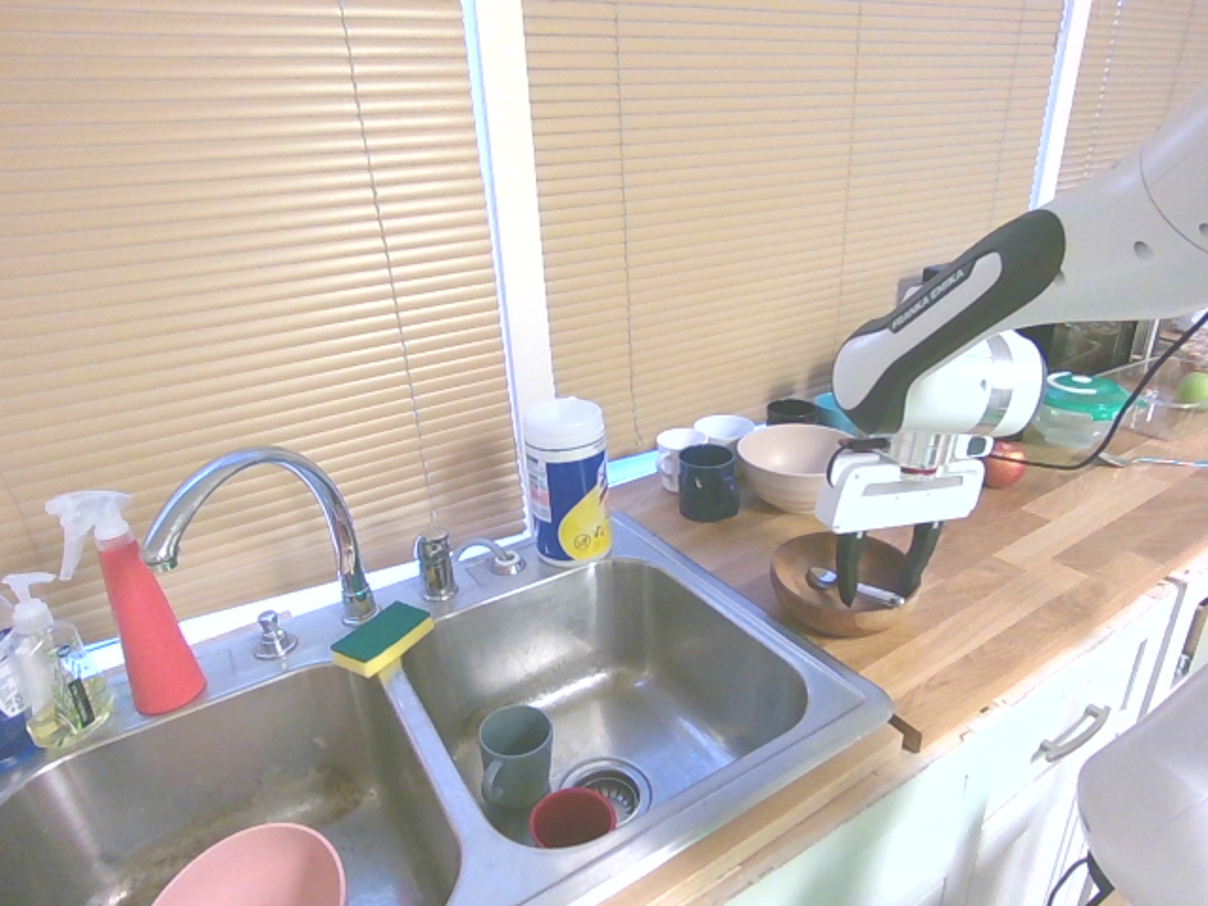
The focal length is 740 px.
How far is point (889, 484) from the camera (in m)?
0.764
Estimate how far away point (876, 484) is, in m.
0.757
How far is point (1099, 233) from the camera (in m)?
0.446
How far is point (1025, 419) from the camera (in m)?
0.633
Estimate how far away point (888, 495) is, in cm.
76.5
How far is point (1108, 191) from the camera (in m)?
0.445
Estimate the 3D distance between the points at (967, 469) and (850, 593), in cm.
18.1
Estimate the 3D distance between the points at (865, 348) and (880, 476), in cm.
18.1
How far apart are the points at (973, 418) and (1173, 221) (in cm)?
23.9
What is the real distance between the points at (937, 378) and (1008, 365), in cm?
6.5
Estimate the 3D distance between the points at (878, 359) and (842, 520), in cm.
20.7
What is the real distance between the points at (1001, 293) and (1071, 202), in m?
0.065
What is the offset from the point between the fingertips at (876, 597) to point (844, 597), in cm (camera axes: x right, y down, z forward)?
-4.3, -0.4, -2.1
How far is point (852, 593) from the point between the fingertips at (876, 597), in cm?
5.2
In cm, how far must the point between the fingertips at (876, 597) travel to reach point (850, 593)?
5.4
